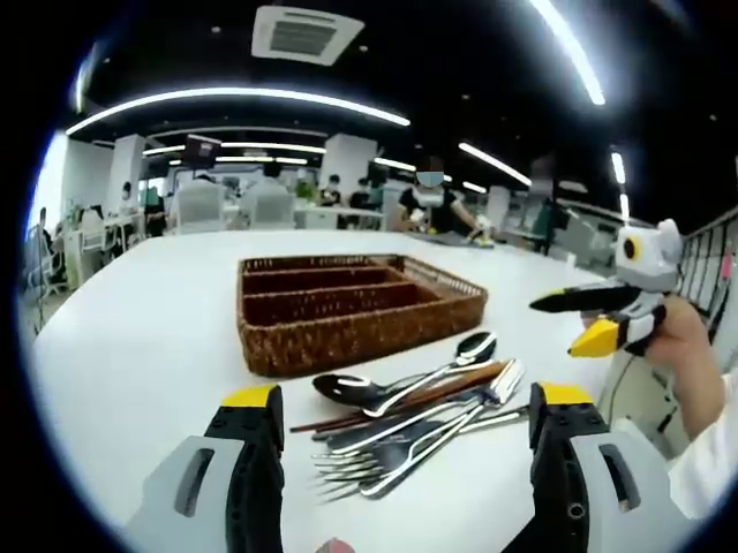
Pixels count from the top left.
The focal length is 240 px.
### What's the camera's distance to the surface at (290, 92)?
218.3 cm

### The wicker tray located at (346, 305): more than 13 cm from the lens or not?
Yes

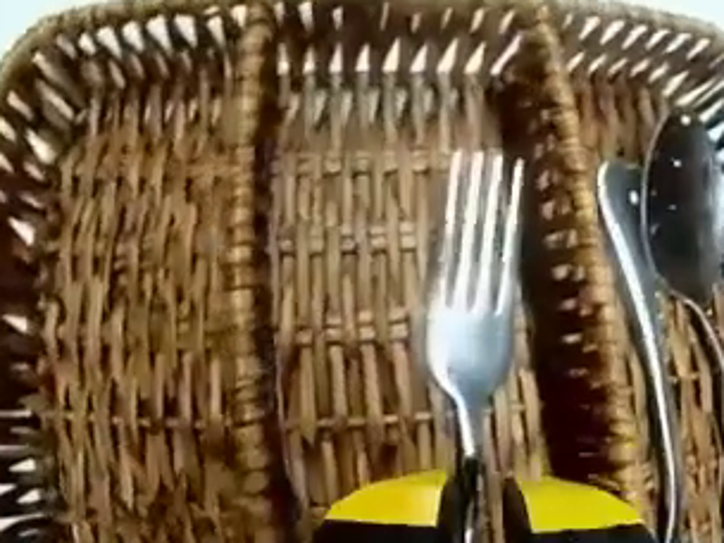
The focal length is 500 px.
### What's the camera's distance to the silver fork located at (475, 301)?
13.1 cm

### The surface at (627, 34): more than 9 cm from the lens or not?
Yes

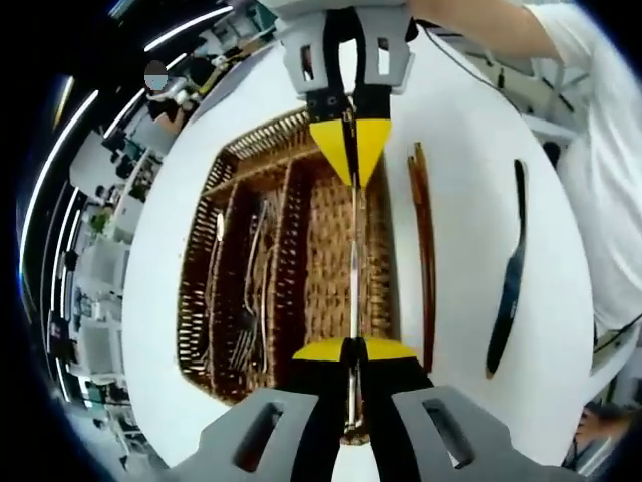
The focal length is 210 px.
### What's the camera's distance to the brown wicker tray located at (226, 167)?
29.1 cm

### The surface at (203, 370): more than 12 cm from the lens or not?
Yes

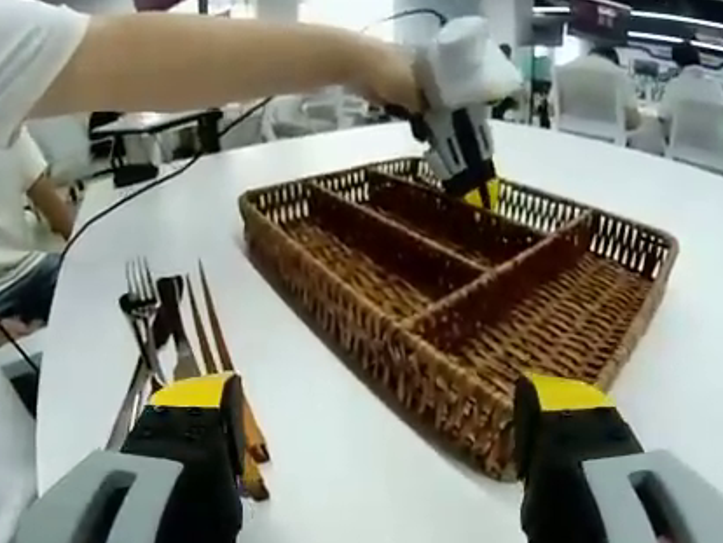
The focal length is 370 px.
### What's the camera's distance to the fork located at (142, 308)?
27.2 cm

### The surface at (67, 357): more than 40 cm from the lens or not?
No

